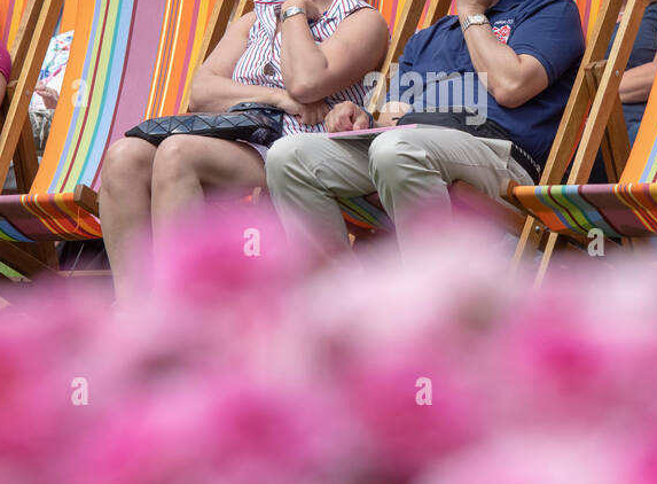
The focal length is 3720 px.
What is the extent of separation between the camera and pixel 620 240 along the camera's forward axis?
325 inches

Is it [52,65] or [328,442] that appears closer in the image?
[328,442]

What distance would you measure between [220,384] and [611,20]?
7.65 m

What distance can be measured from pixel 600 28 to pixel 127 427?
25.0 ft

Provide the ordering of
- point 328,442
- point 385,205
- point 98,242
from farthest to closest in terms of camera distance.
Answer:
point 98,242 → point 385,205 → point 328,442

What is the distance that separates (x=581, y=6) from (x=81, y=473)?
26.1 feet

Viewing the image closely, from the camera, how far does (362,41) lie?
8812 mm

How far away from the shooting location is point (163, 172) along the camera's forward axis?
8.05 meters

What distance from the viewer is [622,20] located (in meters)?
8.73

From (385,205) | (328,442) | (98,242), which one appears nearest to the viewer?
(328,442)

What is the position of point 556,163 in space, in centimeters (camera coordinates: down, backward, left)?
(-18, -834, -51)

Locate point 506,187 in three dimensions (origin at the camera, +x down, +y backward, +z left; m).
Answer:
(-0.12, -7.87, -0.38)

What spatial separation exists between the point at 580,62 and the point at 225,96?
879mm

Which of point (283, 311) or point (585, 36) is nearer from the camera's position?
point (283, 311)

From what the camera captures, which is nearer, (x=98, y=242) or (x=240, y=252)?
(x=240, y=252)

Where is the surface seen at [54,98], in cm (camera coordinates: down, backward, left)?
(-39, -1003, 74)

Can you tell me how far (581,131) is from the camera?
28.3ft

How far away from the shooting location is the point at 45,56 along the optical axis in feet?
33.0

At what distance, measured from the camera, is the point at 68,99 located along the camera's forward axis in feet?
32.3

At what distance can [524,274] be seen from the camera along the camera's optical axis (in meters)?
1.32

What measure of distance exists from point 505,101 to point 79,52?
73.8 inches

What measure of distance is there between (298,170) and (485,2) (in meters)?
1.19

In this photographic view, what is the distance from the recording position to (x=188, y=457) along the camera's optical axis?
3.49ft
